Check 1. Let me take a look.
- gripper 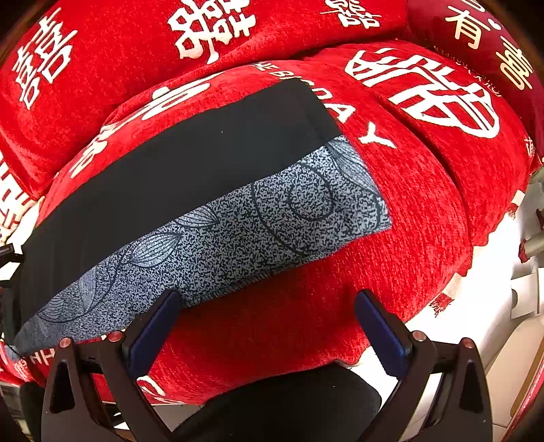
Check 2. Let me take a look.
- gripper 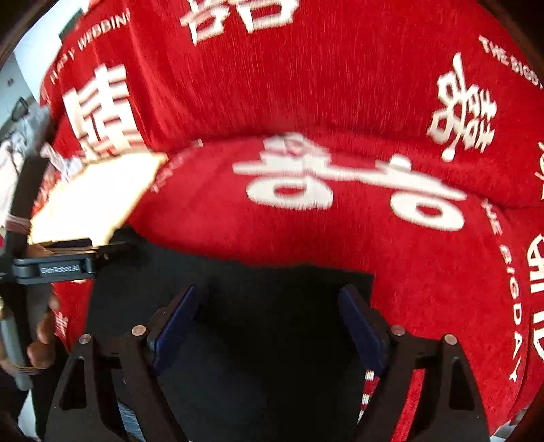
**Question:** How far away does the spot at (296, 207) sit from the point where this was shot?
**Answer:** 0.251 metres.

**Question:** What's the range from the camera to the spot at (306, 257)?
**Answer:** 0.209 metres.

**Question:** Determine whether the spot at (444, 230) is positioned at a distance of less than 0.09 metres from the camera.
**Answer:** No.

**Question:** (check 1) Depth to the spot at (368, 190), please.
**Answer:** 0.103 metres.

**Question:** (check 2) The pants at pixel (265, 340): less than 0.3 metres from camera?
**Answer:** Yes.

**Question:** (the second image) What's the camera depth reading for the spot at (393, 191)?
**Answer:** 0.243 metres.

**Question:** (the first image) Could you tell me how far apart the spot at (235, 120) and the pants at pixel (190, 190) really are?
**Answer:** 0.062 metres.

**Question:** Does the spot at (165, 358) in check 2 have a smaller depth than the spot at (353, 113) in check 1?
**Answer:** Yes.

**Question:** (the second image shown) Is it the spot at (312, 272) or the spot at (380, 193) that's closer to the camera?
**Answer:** The spot at (312, 272).

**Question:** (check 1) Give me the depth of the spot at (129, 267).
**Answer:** 0.118 metres.

